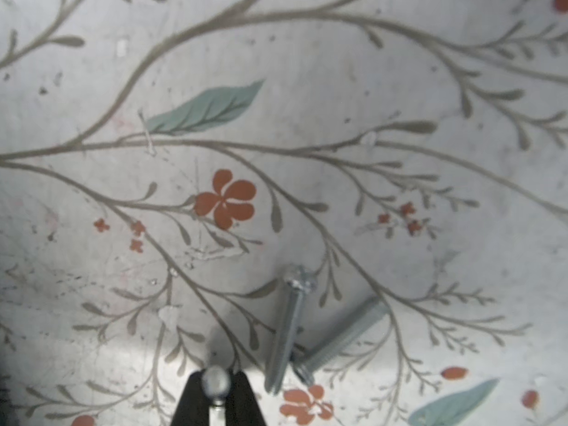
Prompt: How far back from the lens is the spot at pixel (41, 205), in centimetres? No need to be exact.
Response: Roughly 7 cm from the viewpoint.

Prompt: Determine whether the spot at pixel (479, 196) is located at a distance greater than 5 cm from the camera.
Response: yes

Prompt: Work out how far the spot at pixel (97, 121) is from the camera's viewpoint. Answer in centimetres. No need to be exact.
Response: That's 7 cm.

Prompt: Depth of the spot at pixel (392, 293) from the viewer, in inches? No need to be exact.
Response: The depth is 4 in.

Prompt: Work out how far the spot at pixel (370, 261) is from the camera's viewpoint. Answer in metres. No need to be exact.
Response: Roughly 0.10 m from the viewpoint.

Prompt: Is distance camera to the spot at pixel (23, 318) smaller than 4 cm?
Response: no

